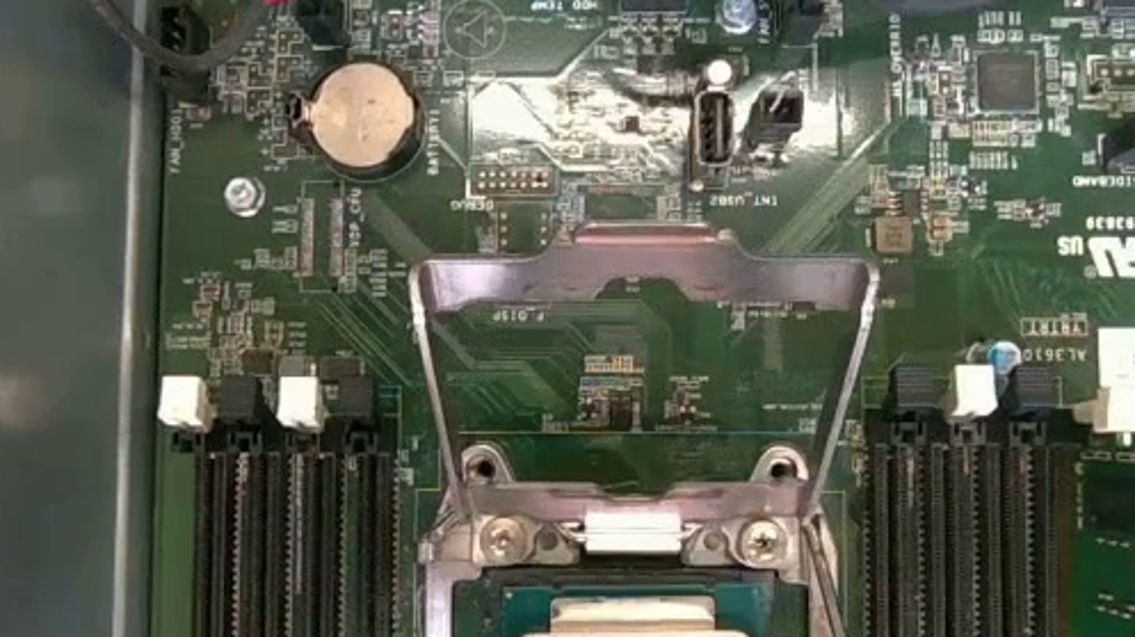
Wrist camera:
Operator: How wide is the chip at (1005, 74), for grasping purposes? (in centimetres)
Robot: 1.2 centimetres.
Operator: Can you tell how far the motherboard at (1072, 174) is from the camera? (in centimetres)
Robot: 17.1 centimetres.
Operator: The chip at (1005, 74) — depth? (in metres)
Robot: 0.172 metres.
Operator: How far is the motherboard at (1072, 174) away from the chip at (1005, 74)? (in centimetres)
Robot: 2.3 centimetres.
